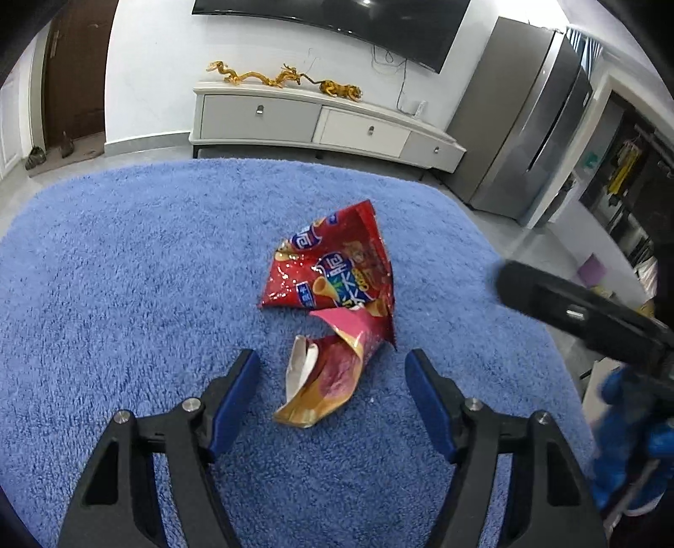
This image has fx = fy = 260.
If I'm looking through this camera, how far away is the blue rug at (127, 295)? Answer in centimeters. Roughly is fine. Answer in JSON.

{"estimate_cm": 11}

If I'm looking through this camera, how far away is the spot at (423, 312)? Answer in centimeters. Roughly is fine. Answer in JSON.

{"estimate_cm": 16}

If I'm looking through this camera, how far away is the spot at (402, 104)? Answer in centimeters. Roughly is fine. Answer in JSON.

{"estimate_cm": 148}

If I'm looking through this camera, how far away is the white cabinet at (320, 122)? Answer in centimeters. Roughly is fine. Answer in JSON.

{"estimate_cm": 117}

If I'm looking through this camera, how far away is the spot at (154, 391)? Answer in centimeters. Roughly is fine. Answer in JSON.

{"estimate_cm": 9}

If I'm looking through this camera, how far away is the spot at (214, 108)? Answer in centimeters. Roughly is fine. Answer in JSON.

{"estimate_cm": 89}

